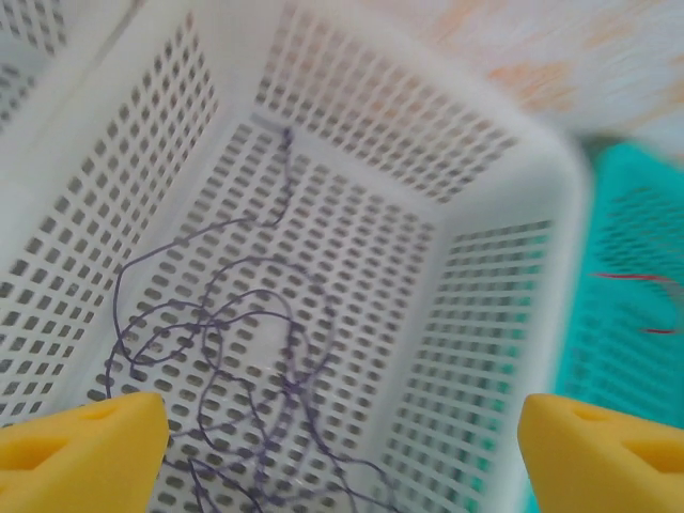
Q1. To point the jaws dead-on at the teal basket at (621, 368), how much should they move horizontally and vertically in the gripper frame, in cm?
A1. 24.7 centimetres to the right, then 17.6 centimetres down

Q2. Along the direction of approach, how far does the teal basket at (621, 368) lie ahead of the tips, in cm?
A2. 22.3 centimetres

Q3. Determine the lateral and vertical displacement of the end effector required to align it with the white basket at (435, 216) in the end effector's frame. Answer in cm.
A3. 7.3 centimetres to the right, then 4.4 centimetres down

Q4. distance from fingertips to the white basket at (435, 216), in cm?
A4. 26.1 centimetres

